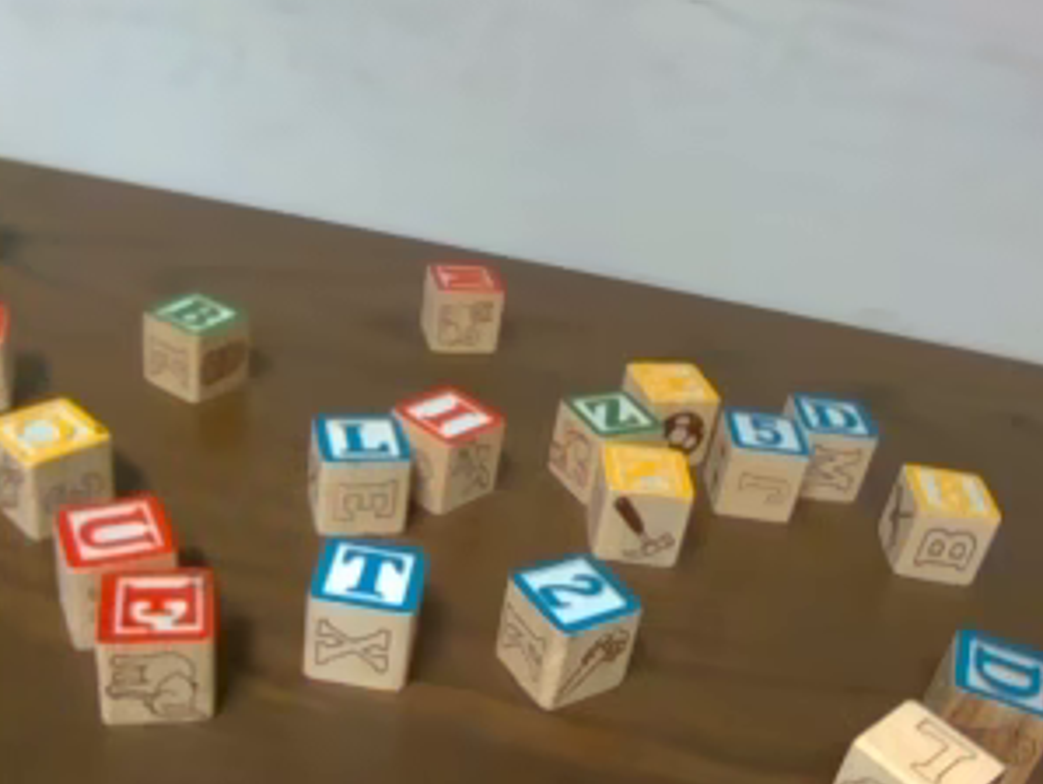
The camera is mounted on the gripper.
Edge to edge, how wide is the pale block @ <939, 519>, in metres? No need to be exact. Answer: 0.04m
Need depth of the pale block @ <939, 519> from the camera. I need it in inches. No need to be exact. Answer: 16in
